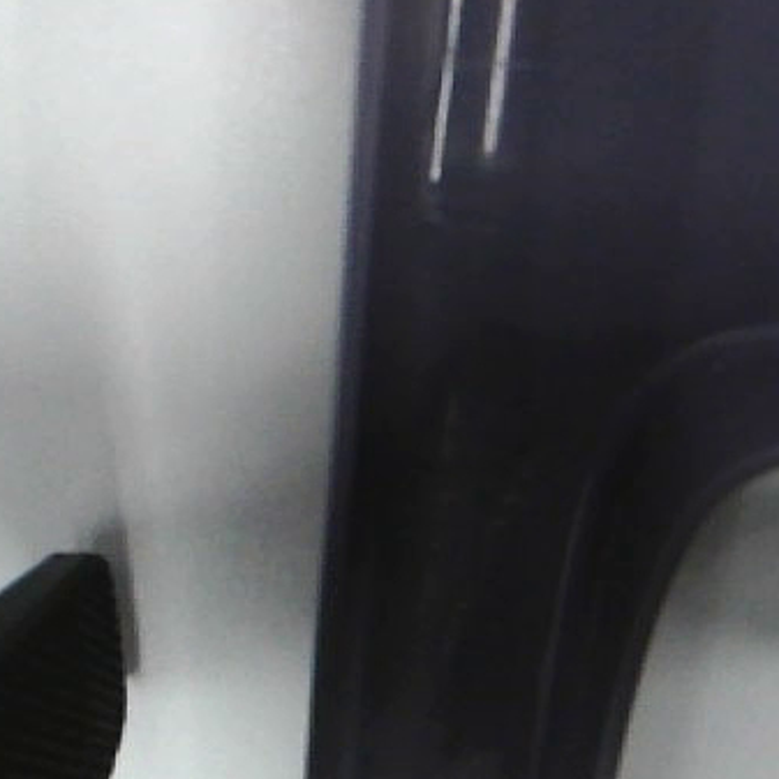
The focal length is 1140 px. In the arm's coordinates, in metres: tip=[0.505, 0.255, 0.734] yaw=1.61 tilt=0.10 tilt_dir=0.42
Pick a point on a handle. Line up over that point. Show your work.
Handle: pixel (465, 632)
Spot straight below the gripper: (479, 618)
Gap right in the picture ~ -0.002 m
Gap up in the picture ~ -0.002 m
Picture right, in the arm's axes = (cos(yaw), sin(yaw)) = (cos(1.61), sin(1.61)) = (-0.039, 0.999)
Picture up, in the arm's axes = (-sin(yaw), cos(yaw)) = (-0.999, -0.039)
Move = gap right * picture right + gap up * picture up = -0.002 * (-0.039, 0.999) + (-0.002) * (-0.999, -0.039) = (0.002, -0.002) m
Goal = tip + move = (0.505, 0.255) + (0.002, -0.002) = (0.507, 0.253) m
Distance to move = sqrt(0.002**2 + (-0.002)**2) = 0.003 m
Lined up already (within 0.02 m)? 0.003 < 0.02, so yes
